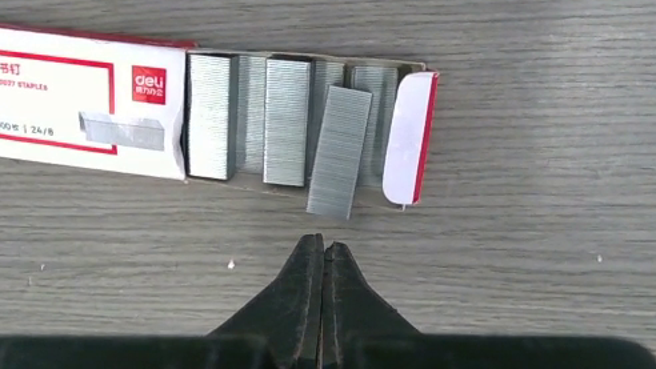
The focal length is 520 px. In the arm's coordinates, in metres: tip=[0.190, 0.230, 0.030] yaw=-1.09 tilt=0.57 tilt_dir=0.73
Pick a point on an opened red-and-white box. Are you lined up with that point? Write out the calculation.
Opened red-and-white box: pixel (79, 104)
Spot straight below the gripper: (332, 230)
Gap right in the picture ≈ -0.070 m
Gap up in the picture ≈ 0.040 m
Picture right, in the arm's axes = (cos(yaw), sin(yaw)) = (cos(-1.09), sin(-1.09)) = (0.462, -0.887)
Picture up, in the arm's axes = (-sin(yaw), cos(yaw)) = (0.887, 0.462)
Move = gap right · picture right + gap up · picture up = -0.070 · (0.462, -0.887) + 0.040 · (0.887, 0.462) = (0.003, 0.081) m
Goal = tip + move = (0.190, 0.230) + (0.003, 0.081) = (0.193, 0.311) m
Length of the move = √(0.003² + 0.081²) = 0.081 m
Lined up (within 0.02 m)? 0.081 ≥ 0.02, so no
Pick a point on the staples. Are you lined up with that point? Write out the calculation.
Staples: pixel (343, 151)
Spot straight below the gripper: (332, 230)
Gap right in the picture ≈ 0.005 m
Gap up in the picture ≈ 0.028 m
Picture right, in the arm's axes = (cos(yaw), sin(yaw)) = (cos(-1.09), sin(-1.09)) = (0.462, -0.887)
Picture up, in the arm's axes = (-sin(yaw), cos(yaw)) = (0.887, 0.462)
Move = gap right · picture right + gap up · picture up = 0.005 · (0.462, -0.887) + 0.028 · (0.887, 0.462) = (0.027, 0.009) m
Goal = tip + move = (0.190, 0.230) + (0.027, 0.009) = (0.217, 0.239) m
Length of the move = √(0.027² + 0.009²) = 0.028 m
Lined up (within 0.02 m)? 0.028 ≥ 0.02, so no
